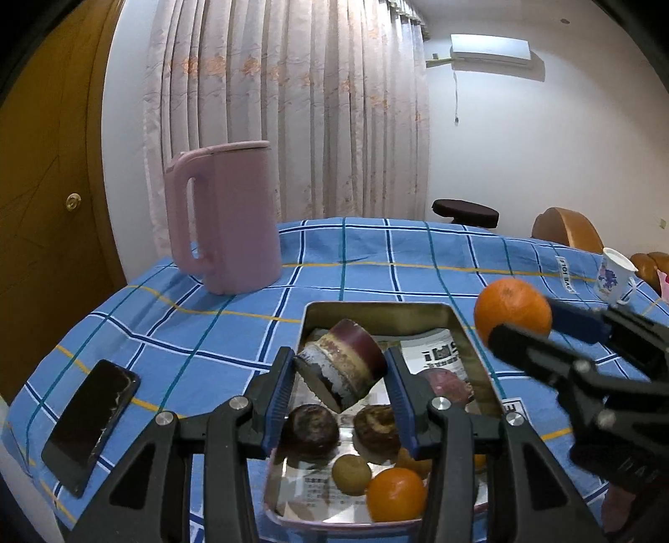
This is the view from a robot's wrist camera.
Calculate the distance from pixel [160, 420] to the small orange @ [395, 493].
[A] 205 millimetres [B] 71 millimetres [C] 120 millimetres
C
Which of the two, the small tan ball @ [351, 474] or the dark round fruit @ [310, 432], is further from the camera?
[A] the small tan ball [B] the dark round fruit
B
please estimate depth for pixel [154, 170]
[A] 325 millimetres [B] 173 millimetres [C] 1137 millimetres [D] 608 millimetres
D
How far is the small orange @ [395, 493] from where the picture was taken?
[A] 673 millimetres [B] 194 millimetres [C] 361 millimetres [D] 104 millimetres
D
How far into the scene is pixel [276, 190], counting from the camera?
[A] 504 millimetres [B] 1105 millimetres
B
What distance separates the dark round fruit @ [310, 432] from the small tan ball @ [351, 474]?
[A] 21 millimetres [B] 40 millimetres
B
Looking at this photo, would you say pixel [431, 164] is nearer to the camera than pixel [534, 196]?
[A] Yes [B] No
B
Depth of pixel [292, 369] from the viewer?
[A] 63 millimetres [B] 110 millimetres
B
